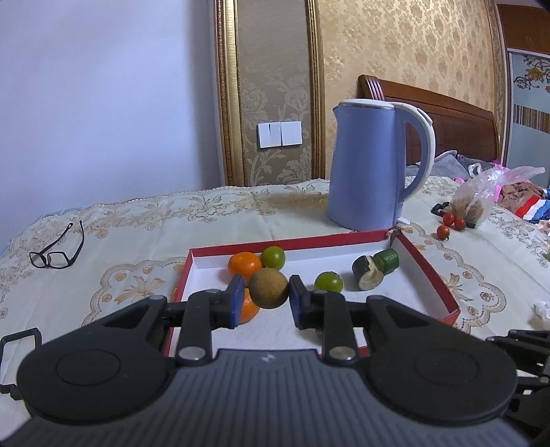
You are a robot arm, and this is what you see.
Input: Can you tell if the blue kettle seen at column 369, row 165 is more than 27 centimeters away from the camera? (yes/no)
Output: yes
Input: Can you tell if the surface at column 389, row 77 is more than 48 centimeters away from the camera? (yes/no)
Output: yes
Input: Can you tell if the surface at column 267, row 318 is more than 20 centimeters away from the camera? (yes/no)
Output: yes
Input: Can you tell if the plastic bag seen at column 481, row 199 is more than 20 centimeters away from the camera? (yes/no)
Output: yes
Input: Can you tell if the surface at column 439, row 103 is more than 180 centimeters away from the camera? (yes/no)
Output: no
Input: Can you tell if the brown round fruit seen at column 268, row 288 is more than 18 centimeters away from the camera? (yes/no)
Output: no
